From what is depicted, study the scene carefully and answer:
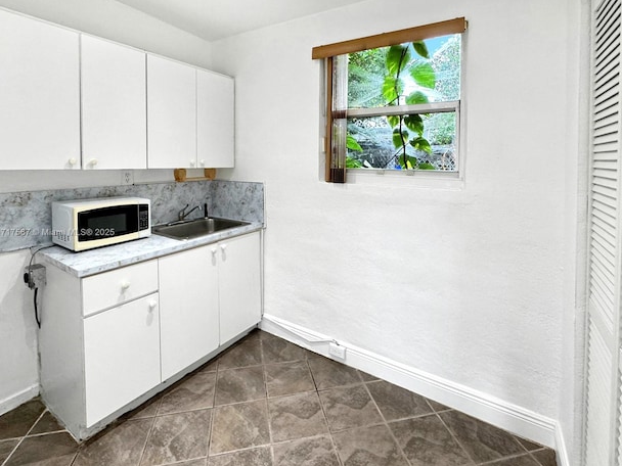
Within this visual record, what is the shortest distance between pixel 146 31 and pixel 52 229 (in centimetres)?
155

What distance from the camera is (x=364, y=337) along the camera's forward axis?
8.38 feet

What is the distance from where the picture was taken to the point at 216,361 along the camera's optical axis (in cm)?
267

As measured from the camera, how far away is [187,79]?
8.48ft

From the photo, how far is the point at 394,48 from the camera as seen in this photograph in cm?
231

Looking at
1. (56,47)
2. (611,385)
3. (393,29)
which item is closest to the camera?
(611,385)

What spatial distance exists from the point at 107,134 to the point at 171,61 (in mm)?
698

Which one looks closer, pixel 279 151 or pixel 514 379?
pixel 514 379

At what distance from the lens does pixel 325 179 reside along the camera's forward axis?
260 centimetres

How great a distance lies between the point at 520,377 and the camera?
197 centimetres

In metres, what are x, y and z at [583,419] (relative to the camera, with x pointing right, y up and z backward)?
(1.11, -0.76, -1.50)

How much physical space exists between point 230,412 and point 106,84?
2.01 meters

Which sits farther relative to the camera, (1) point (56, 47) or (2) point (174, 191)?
(2) point (174, 191)

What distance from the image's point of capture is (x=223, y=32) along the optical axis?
115 inches

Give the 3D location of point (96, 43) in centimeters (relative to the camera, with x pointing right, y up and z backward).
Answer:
(-118, 105, -204)

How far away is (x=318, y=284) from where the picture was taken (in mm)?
2740

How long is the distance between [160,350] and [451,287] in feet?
5.81

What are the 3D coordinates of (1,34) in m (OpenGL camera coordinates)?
(-1.42, 0.92, -1.70)

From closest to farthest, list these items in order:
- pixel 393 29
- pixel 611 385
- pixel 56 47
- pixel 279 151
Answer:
1. pixel 611 385
2. pixel 56 47
3. pixel 393 29
4. pixel 279 151

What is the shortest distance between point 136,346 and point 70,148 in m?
1.14

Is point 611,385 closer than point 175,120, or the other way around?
point 611,385

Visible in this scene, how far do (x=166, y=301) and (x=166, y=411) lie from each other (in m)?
0.62

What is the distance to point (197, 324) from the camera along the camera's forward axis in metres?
2.47
